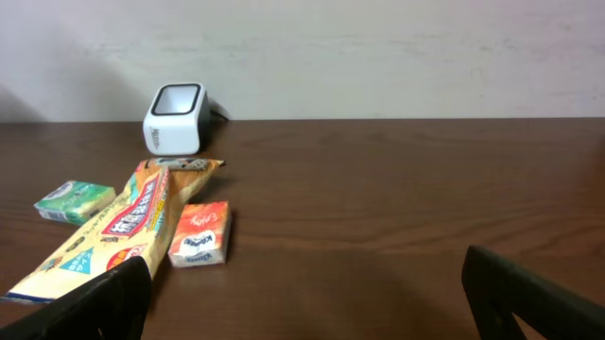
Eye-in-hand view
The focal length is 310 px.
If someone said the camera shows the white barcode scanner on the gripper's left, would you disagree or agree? agree
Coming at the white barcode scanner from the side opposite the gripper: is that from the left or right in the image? left
